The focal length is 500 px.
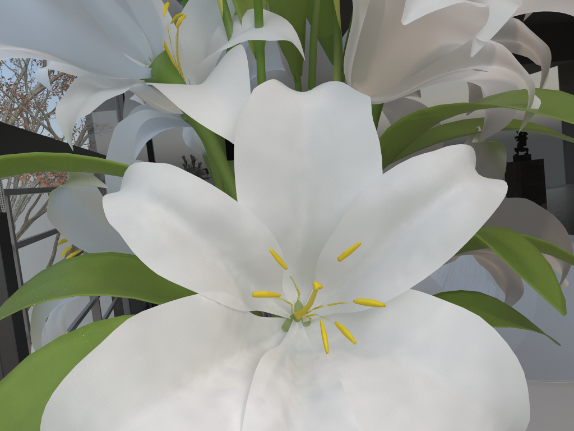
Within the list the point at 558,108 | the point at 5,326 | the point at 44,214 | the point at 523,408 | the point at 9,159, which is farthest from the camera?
the point at 44,214

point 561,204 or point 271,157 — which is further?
point 561,204

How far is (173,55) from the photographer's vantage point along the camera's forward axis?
0.33 metres

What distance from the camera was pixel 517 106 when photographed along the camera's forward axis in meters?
0.25

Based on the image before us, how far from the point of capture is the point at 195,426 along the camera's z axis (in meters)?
0.19

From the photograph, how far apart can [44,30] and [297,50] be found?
0.65 feet

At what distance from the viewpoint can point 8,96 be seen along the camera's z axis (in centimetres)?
669

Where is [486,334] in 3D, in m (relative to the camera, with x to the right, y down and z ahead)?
(0.09, 0.05, 0.21)

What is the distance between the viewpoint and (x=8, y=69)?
191 centimetres

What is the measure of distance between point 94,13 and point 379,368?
0.73ft

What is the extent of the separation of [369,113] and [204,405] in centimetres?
15

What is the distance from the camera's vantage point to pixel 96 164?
0.29 meters

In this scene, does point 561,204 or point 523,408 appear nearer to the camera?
point 523,408

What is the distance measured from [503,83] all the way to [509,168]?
418 cm

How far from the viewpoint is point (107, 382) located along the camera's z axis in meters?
0.19

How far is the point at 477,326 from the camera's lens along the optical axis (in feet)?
0.71

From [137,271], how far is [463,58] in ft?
0.75

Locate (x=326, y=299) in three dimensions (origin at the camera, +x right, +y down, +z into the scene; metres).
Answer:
(0.02, 0.05, 0.27)

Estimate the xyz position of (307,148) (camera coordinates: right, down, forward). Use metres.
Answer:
(0.01, -0.03, 0.24)

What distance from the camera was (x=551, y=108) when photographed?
0.24 m

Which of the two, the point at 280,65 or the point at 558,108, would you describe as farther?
the point at 280,65

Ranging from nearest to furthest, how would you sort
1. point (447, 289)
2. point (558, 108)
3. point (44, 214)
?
point (558, 108) < point (44, 214) < point (447, 289)

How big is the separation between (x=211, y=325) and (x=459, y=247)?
11 centimetres
